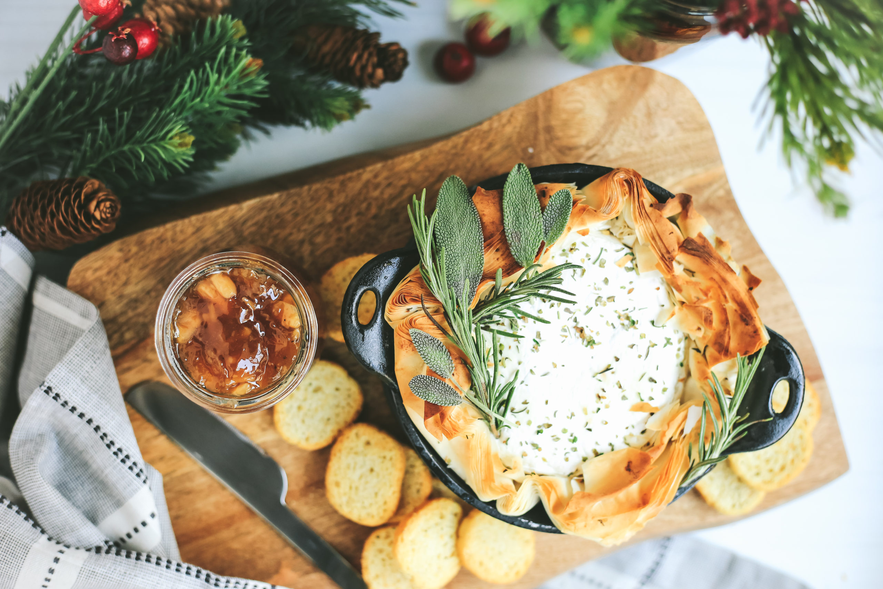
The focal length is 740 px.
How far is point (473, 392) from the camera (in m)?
0.327
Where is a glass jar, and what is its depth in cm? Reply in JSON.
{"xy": [258, 394], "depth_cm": 34.5}
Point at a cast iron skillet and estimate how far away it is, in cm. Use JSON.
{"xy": [383, 354], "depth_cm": 34.0}
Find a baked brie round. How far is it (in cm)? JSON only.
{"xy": [592, 359], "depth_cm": 33.2}
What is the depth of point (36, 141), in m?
0.360
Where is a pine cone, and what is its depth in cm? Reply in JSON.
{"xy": [63, 213], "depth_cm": 32.9}
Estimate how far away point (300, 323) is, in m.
0.349
